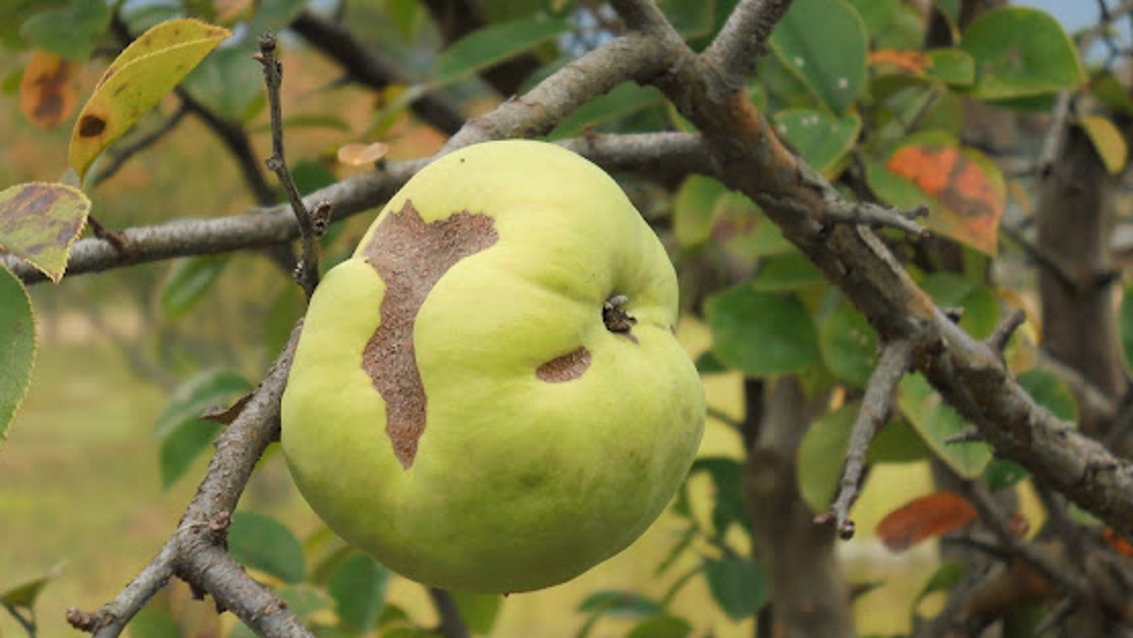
1. Not the length, the width: how wide is the orange leaf located at column 956, row 192 (centimetres)?
Somewhere near 3.1 centimetres.
2. Please tell me the depth of the green fruit located at column 494, row 376 as seen from the camera. (Unit: centimetres)
It's 41.2 centimetres away.
3. the green fruit located at column 494, row 376 broader than 13 centimetres
(yes/no)
no
4. What's the thin twig located at column 284, row 170's width (centimetres)?
Close to 0.4 centimetres.
5. how far apart the green fruit located at column 494, row 376 and the thin twig located at column 284, row 170
(Unit: centimetres)
Roughly 6.2 centimetres.
